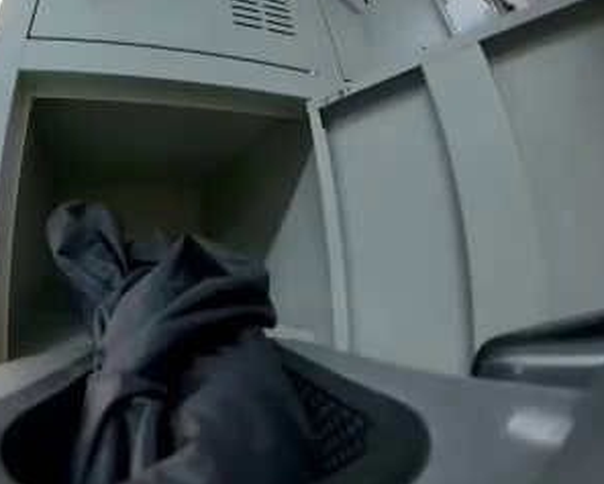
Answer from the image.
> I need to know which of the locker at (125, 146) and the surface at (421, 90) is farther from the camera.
That would be the locker at (125, 146).
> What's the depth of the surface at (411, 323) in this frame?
23.8cm, roughly.
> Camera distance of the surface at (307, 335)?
That's 30.6cm.
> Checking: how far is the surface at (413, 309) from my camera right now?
It's 23.8cm away.
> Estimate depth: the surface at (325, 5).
Looks like 30.1cm.
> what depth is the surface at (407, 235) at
That's 24.0cm.
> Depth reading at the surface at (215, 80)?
About 21.1cm.
